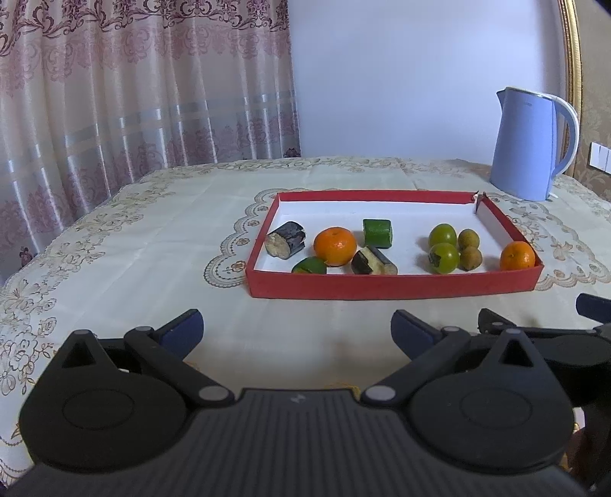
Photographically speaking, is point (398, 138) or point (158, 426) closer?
point (158, 426)

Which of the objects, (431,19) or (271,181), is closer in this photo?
(271,181)

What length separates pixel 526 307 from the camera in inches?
8.43

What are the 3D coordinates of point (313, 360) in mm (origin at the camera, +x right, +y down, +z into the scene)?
(11, 89, 201)

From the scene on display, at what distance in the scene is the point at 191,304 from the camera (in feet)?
0.863

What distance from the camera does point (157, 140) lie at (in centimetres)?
80.9

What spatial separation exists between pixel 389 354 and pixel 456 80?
113.5 centimetres

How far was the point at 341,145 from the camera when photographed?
4.194 feet

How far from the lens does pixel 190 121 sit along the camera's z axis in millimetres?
927

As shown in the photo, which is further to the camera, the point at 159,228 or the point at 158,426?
the point at 159,228

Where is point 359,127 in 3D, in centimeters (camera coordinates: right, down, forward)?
(27.7, -52.0, 119.2)

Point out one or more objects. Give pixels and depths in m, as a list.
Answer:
- blue electric kettle (526,143): 0.404 m
- shallow red tray (392,286): 0.239 m

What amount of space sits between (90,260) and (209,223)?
199mm

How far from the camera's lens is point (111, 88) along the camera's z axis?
0.654 metres

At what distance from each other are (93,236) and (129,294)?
223mm

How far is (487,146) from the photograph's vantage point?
37.02 inches

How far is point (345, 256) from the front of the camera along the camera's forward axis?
28.7 centimetres

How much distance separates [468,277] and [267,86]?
1.247 m
